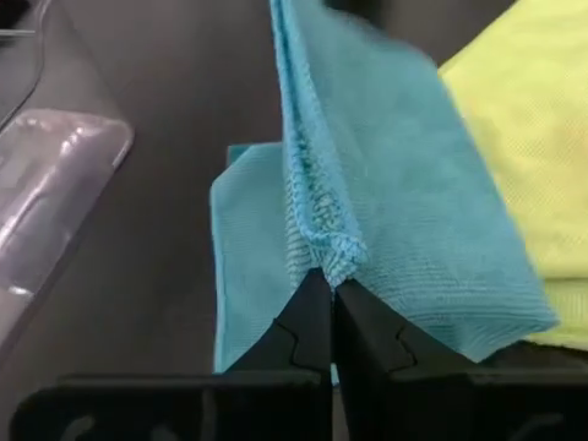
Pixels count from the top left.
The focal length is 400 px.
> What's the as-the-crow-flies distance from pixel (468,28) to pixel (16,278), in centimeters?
About 30.1 cm
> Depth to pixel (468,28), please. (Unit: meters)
About 0.237 m
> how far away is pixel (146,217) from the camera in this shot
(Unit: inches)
About 8.8 in
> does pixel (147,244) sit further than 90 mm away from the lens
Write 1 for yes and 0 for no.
1
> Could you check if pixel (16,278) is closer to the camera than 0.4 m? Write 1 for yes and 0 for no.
1
